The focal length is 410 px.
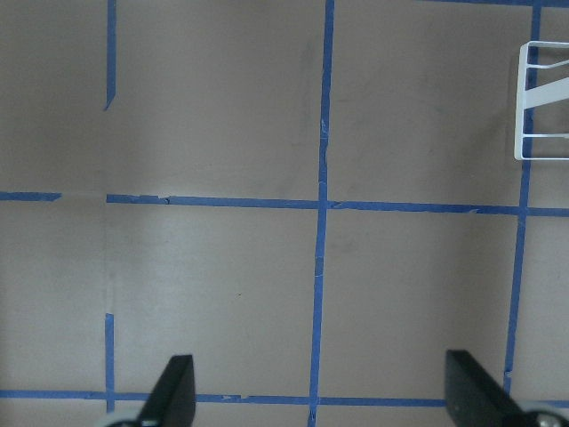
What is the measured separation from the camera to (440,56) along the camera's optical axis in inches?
18.43

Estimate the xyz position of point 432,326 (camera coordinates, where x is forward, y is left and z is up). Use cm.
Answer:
(49.8, -17.6, -13.6)

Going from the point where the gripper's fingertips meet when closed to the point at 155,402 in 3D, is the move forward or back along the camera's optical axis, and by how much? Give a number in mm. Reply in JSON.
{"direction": "back", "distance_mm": 46}

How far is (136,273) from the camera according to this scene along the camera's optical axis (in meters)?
0.486

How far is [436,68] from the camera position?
469 mm

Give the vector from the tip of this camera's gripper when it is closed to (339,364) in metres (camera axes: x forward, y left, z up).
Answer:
(0.340, -0.052, -0.124)

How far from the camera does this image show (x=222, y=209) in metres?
0.480

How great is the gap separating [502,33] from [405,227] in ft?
0.804

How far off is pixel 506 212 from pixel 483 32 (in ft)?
0.681

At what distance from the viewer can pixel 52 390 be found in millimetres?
497

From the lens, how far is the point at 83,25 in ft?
1.504

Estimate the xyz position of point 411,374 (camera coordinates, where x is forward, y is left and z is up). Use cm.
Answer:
(50.3, -15.2, -19.6)

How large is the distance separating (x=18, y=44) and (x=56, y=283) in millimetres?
274

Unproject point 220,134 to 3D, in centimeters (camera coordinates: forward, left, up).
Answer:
(47.2, 7.6, 9.0)

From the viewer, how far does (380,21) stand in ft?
1.521

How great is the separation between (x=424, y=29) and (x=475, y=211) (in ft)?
0.708

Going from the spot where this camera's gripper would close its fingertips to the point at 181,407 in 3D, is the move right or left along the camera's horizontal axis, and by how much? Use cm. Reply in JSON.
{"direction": "left", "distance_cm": 4.5}

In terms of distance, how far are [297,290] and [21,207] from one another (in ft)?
1.095

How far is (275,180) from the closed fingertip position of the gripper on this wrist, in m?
0.333

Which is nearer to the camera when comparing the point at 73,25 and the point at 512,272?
the point at 73,25

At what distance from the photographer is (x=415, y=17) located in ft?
1.521

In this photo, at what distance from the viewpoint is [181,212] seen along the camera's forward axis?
18.89 inches

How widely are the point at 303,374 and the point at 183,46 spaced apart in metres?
0.406
